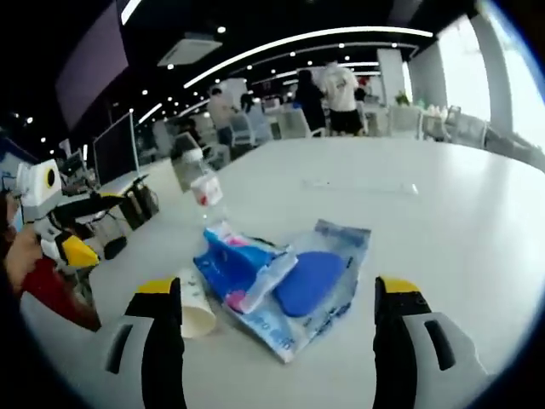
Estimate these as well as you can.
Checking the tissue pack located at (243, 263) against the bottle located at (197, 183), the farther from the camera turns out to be the bottle.
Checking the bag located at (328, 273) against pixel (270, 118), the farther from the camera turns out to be pixel (270, 118).
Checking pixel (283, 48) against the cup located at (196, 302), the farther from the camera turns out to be pixel (283, 48).
